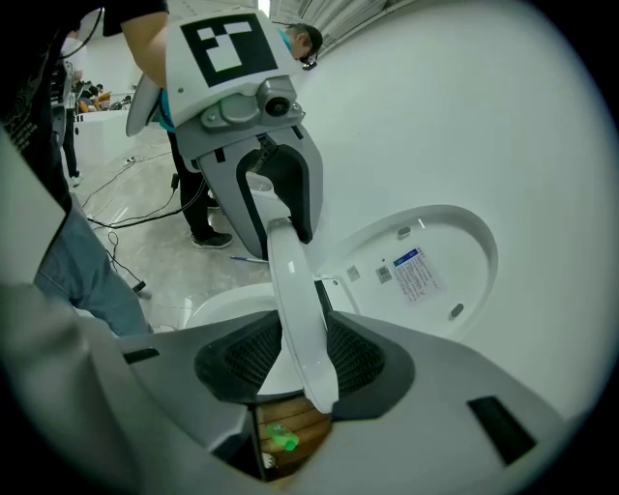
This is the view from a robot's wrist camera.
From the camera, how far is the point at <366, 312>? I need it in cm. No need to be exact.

Looks like 44 cm.

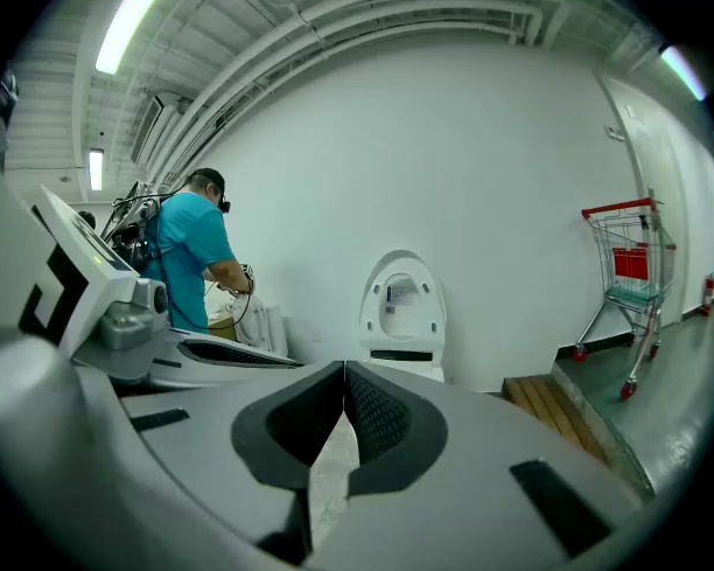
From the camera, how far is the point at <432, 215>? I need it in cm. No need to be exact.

Looks like 86 cm.

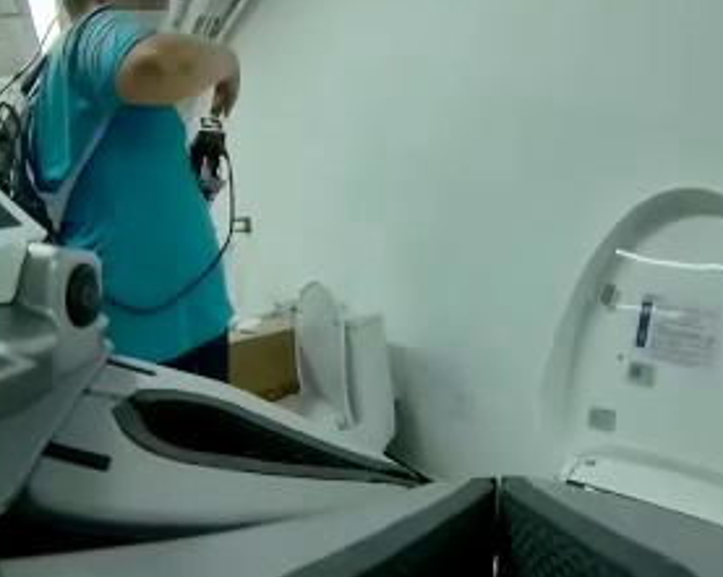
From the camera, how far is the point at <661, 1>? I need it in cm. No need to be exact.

Looks like 49 cm.

